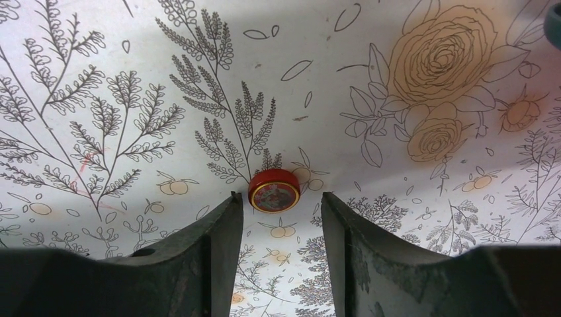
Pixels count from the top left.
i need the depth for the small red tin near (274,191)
138 mm
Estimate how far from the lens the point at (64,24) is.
89 mm
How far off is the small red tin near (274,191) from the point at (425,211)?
101 mm
